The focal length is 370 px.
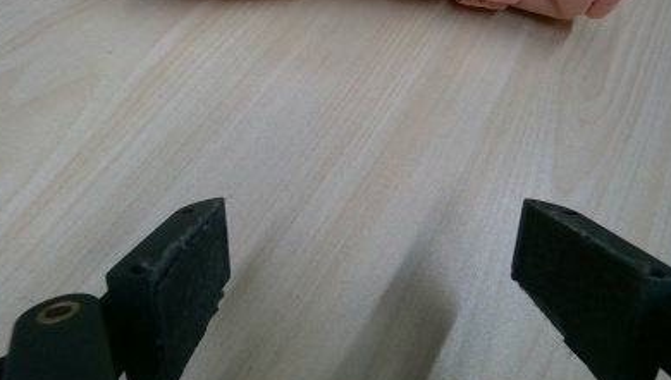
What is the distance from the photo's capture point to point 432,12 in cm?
16.8

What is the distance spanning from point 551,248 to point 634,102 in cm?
12.8

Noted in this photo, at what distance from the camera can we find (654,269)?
62mm

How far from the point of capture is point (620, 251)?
66mm

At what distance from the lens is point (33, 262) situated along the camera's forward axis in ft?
0.353

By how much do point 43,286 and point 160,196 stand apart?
0.129 feet

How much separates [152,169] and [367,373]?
3.66 inches

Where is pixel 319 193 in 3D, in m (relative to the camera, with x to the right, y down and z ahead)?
(-0.005, 0.001, 0.127)

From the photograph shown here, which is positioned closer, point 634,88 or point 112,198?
point 112,198

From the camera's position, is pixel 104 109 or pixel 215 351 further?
pixel 104 109

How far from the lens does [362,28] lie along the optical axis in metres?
0.159

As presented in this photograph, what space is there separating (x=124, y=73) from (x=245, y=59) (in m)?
0.043

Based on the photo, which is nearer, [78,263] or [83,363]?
[83,363]

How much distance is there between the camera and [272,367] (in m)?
0.104

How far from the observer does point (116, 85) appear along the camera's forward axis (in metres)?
0.134

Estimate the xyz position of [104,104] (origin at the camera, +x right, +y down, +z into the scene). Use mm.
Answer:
(-80, -30, 130)

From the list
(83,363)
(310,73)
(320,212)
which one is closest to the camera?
(83,363)

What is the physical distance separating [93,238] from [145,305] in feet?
0.216

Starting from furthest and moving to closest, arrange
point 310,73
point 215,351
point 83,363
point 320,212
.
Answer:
1. point 310,73
2. point 320,212
3. point 215,351
4. point 83,363

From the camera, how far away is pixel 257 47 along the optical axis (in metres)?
0.148

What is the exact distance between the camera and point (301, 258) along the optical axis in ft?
0.385

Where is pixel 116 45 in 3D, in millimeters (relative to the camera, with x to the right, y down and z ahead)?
(-82, -54, 140)

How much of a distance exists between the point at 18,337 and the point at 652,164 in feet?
0.664
